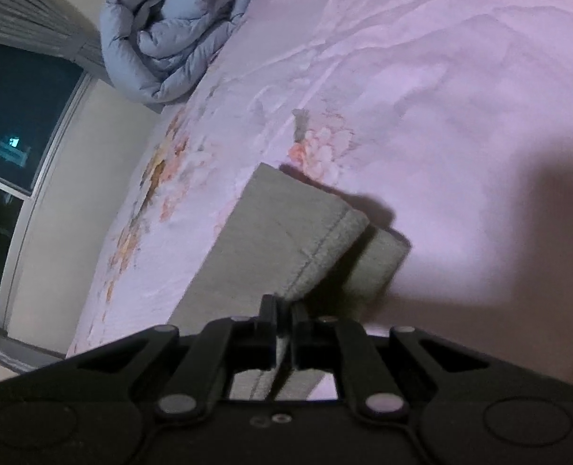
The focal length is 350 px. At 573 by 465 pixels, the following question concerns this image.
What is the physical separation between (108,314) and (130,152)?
124.4cm

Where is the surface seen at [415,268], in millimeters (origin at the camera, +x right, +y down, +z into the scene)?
(61, 17, 159)

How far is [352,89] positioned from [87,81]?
5.863ft

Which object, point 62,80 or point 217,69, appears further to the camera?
point 62,80

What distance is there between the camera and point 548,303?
0.342 feet

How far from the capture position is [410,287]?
0.518 ft

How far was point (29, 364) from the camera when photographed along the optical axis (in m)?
1.452

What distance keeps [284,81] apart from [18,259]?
1884 millimetres

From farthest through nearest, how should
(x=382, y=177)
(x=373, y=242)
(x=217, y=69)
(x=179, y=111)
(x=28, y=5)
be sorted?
(x=28, y=5) → (x=179, y=111) → (x=217, y=69) → (x=382, y=177) → (x=373, y=242)

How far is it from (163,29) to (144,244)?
546mm

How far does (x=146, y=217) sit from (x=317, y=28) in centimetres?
48.2

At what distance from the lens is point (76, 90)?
1.495 m

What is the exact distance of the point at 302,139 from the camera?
27.9cm

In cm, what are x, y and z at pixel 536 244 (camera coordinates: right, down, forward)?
(10.1, 0.6, 11.5)

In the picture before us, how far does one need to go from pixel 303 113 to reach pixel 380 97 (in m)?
0.092

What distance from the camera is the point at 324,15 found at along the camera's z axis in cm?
35.5

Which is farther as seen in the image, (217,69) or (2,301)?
(2,301)

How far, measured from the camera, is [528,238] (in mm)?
119

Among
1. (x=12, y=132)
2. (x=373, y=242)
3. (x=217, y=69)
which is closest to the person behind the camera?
(x=373, y=242)

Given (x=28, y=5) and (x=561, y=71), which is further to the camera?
(x=28, y=5)

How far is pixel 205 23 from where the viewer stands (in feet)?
2.513

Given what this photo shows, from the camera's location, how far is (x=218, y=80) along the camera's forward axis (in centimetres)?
62.2

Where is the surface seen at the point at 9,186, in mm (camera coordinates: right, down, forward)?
(-1479, -232, 1435)
